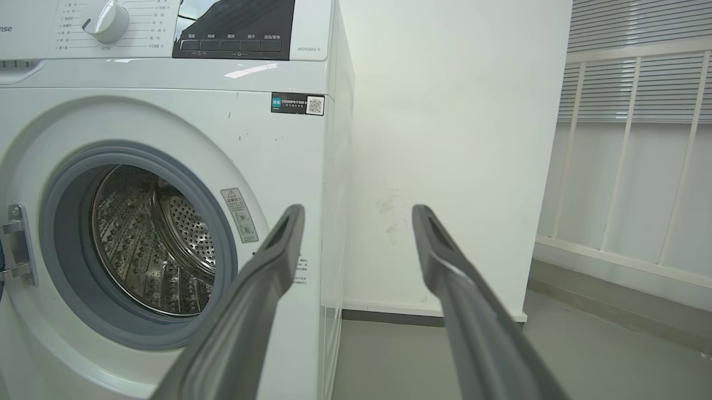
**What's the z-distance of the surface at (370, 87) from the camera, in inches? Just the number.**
37.0

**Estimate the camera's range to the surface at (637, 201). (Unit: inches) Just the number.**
49.2

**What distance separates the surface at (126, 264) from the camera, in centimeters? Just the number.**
66.7

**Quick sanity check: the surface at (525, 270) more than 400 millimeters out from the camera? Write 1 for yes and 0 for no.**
1

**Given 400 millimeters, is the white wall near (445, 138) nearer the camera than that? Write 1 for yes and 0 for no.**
0

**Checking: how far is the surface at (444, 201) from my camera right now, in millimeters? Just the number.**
986

